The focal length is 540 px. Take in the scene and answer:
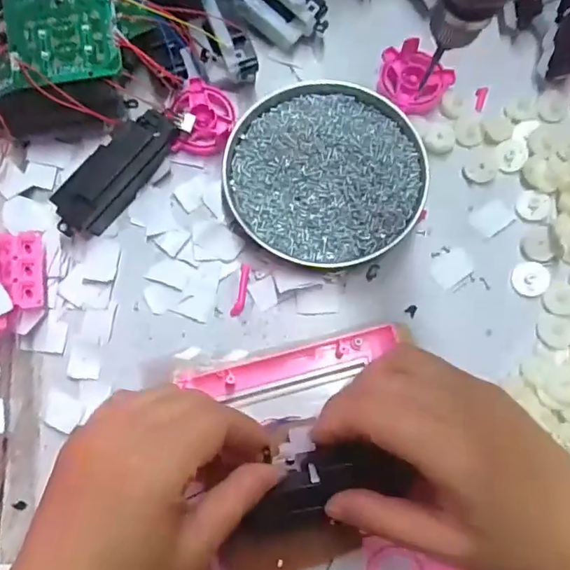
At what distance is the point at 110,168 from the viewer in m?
0.349

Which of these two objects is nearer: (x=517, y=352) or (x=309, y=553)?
(x=309, y=553)

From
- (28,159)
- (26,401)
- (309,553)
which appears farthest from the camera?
(28,159)

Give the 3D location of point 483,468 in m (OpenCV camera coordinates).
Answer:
(0.079, 0.073, 0.214)

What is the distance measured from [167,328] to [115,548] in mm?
172

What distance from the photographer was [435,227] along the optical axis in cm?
37.8

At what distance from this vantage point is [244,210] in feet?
1.190

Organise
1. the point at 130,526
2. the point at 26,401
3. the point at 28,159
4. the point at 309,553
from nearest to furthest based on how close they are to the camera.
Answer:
the point at 130,526 < the point at 309,553 < the point at 26,401 < the point at 28,159

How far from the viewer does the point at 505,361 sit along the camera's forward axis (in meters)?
0.352

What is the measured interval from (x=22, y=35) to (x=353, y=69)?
0.772 ft

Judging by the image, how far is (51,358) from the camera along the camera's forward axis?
0.353 m

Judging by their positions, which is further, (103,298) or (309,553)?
(103,298)

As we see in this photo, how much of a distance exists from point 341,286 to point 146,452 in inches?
7.53

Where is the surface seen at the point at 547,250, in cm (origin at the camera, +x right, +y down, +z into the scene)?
(18.1, -2.4, 36.9)

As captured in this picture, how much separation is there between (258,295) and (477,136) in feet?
0.655

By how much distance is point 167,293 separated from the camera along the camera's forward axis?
0.363m

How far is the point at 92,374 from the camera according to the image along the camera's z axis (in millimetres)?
352

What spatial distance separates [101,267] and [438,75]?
0.913ft

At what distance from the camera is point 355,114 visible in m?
0.376

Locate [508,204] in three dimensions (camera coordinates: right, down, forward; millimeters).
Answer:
(158, -57, 380)

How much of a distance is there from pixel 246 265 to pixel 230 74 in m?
0.138

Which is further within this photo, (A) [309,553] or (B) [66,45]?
(B) [66,45]

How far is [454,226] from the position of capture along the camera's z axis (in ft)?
1.242
